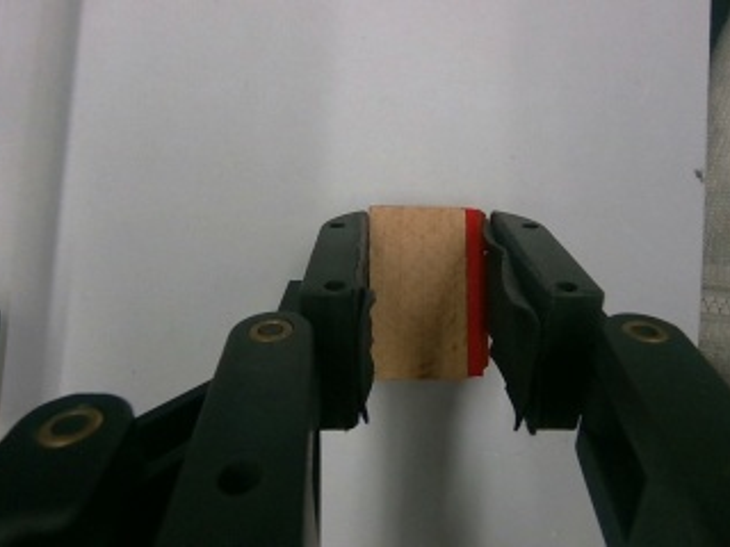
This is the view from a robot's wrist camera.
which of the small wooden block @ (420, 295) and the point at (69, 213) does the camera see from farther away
the point at (69, 213)
